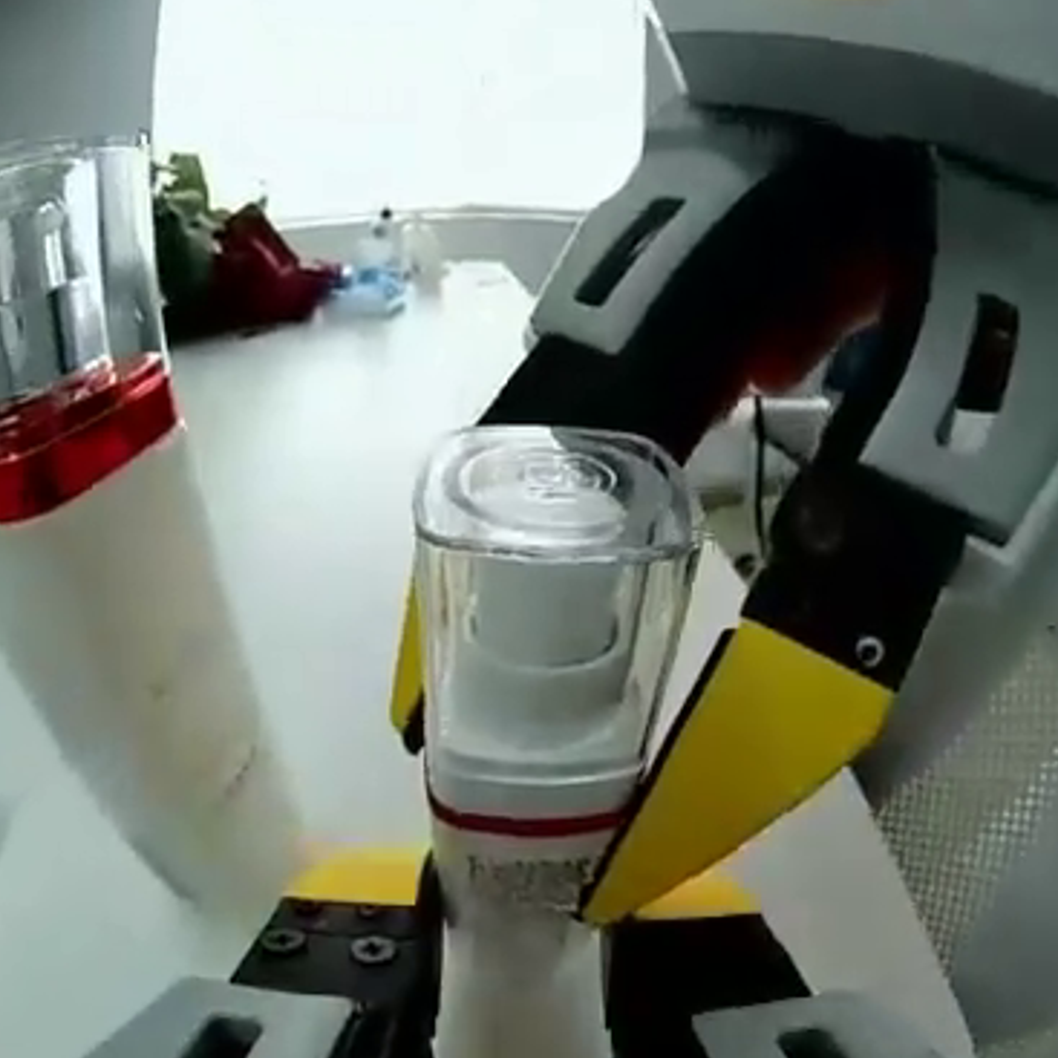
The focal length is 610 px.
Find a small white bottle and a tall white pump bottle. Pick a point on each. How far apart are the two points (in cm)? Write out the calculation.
Small white bottle: pixel (549, 647), depth ≈ 6.4 cm
Tall white pump bottle: pixel (90, 540), depth ≈ 6.6 cm
Offset across the image ≈ 6.1 cm
Depth offset = 6.6 − 6.4 = 0.2 cm
Straight-line distance = √(offset across the image² + depth offset²) = √(6.1² + 0.2²) = 6.1 cm
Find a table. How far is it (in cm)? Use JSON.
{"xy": [321, 410], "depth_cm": 43.8}
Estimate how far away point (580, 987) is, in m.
0.12
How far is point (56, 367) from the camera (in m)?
0.06
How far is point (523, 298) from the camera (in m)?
0.93
